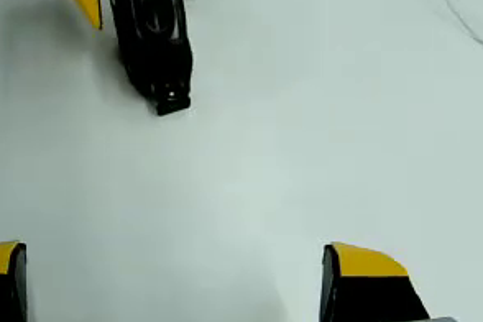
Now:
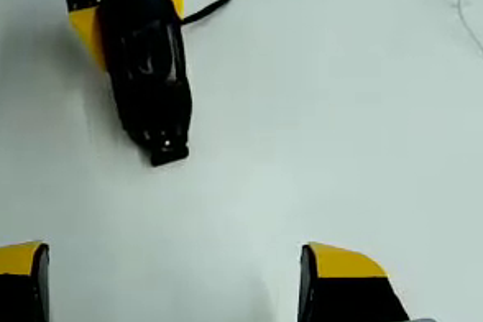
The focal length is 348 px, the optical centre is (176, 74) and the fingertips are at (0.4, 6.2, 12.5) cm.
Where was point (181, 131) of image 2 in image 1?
[184, 83]
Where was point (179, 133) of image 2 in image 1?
[182, 85]
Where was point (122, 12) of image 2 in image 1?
out of view
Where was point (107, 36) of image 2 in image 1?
[114, 4]
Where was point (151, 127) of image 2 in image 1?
[157, 80]
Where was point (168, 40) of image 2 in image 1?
[171, 2]
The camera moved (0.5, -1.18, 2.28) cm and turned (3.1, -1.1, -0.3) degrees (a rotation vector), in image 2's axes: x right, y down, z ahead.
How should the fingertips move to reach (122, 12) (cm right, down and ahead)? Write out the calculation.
In image 1: out of view, so can't triangulate
Estimated depth ≈ 20.1 cm
Right of the camera = (x - centre x) * depth / focal length = (122 - 176) * 20.1 / 348 = -3.1 cm
Down from the camera = (y - centre y) * depth / focal length = (12 - 74) * 20.1 / 348 = -3.6 cm
Offset = (right, down, depth) - fingertips = (-3.1, -3.6, 20.1) - (0.4, 6.2, 12.5) = (-3.5, -9.8, 7.6) cm
Between the fingers? no
